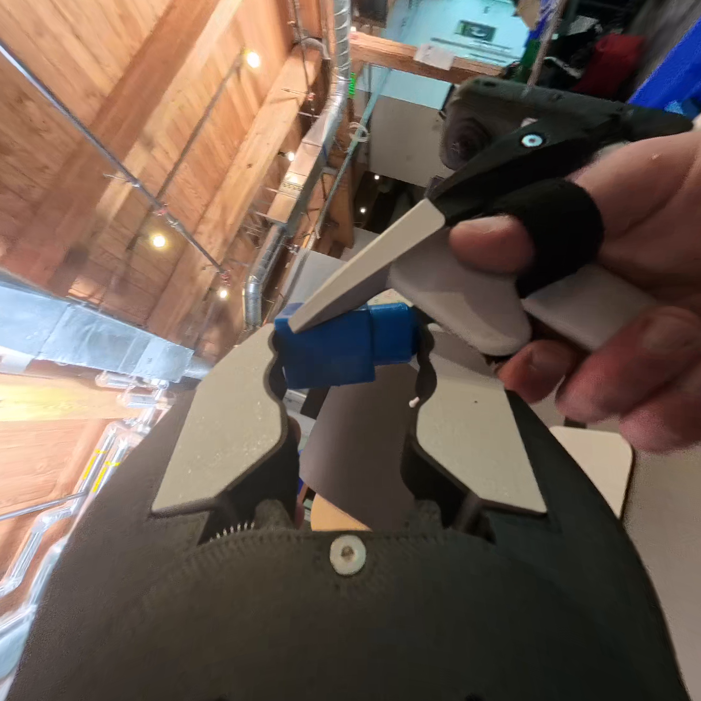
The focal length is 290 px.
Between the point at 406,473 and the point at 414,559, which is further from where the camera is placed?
the point at 406,473

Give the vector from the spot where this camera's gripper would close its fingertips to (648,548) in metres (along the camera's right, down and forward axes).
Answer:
(0.279, 0.197, 0.134)

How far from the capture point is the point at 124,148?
198.0cm

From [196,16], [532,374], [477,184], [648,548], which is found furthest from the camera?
[196,16]

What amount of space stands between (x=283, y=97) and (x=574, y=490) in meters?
4.75

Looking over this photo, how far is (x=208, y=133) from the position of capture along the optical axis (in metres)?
2.98

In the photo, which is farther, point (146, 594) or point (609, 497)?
point (609, 497)

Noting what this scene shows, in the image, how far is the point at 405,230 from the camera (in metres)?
0.10

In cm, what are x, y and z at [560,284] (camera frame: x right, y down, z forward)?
(8.0, -2.5, 11.2)

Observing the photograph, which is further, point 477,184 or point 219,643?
point 477,184

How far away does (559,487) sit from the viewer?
6.3cm

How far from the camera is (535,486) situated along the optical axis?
63 mm

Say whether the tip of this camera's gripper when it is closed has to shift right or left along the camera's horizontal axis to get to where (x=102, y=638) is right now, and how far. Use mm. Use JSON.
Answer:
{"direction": "left", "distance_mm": 35}

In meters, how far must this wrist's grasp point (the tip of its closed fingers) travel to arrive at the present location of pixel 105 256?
3.16

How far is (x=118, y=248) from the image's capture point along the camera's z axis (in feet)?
8.26

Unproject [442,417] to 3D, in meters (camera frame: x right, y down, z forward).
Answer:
(0.025, 0.018, 0.080)

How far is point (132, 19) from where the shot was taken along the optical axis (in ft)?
6.72

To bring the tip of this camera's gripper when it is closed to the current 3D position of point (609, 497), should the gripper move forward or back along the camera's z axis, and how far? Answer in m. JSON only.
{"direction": "forward", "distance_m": 0.185}

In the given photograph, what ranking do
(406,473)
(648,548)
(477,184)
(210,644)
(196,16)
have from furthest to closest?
(196,16)
(648,548)
(477,184)
(406,473)
(210,644)

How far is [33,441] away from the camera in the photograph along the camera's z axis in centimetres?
241.8

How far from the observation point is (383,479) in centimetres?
42.5

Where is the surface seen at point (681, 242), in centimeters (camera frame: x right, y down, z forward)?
(10.5, -3.4, 9.3)

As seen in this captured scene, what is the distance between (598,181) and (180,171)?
3627 millimetres

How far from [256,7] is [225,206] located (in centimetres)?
193.6

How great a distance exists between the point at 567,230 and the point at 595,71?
3600mm

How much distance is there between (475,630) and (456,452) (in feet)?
0.11

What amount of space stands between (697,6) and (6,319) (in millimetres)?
4079
